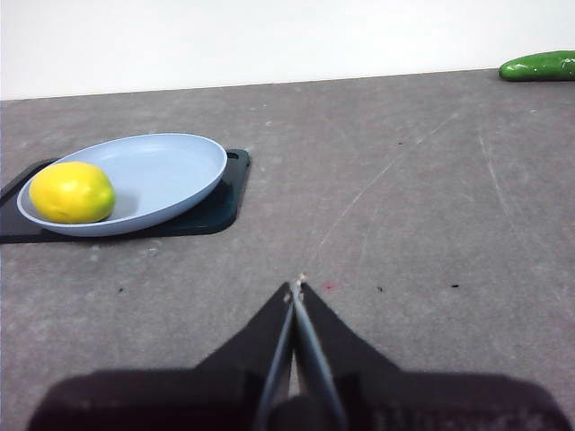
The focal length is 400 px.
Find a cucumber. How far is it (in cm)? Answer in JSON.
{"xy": [539, 65], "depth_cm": 62.0}
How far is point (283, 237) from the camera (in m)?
0.355
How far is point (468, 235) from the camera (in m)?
0.337
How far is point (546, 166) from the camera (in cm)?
41.9
